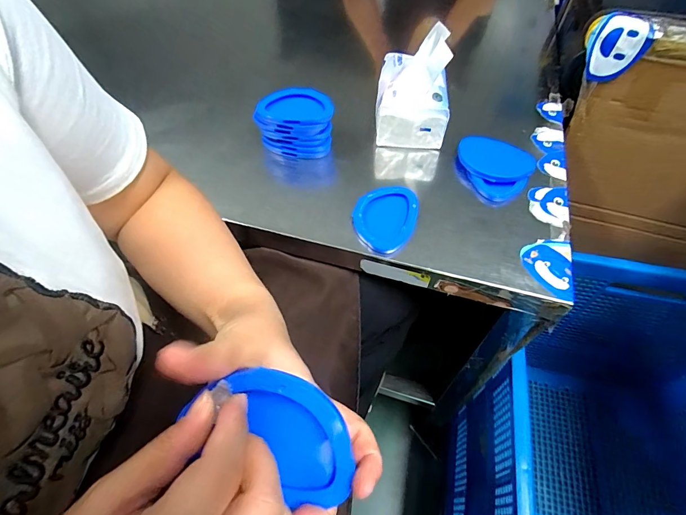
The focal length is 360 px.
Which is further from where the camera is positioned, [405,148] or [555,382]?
[555,382]

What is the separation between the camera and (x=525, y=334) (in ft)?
1.46

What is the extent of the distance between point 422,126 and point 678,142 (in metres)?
0.42

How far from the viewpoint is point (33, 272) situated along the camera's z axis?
171 millimetres

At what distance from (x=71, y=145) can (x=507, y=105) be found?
1433 millimetres

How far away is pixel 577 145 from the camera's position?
0.61m

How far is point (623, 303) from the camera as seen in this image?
0.74m

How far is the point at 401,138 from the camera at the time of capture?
49.2cm

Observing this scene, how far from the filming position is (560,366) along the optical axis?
1.04 meters

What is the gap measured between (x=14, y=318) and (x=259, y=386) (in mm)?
113

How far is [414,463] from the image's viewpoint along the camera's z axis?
921mm

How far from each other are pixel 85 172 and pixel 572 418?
115.0cm

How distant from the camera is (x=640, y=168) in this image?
608 millimetres

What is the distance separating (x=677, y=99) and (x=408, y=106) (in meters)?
0.40

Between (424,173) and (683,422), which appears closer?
(424,173)

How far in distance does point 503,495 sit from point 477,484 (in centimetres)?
13.9

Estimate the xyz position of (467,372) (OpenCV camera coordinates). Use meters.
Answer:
(0.204, 0.188, 0.592)

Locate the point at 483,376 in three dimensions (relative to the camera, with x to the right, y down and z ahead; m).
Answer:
(0.222, 0.187, 0.574)

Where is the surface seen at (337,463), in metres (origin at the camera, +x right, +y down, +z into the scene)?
(-0.003, 0.109, 0.191)

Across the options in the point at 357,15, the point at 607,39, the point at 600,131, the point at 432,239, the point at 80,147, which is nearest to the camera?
the point at 80,147

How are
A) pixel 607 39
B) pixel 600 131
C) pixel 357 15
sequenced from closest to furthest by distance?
pixel 607 39
pixel 600 131
pixel 357 15

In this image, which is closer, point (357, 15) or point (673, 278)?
point (673, 278)

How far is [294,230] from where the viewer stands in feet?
1.40
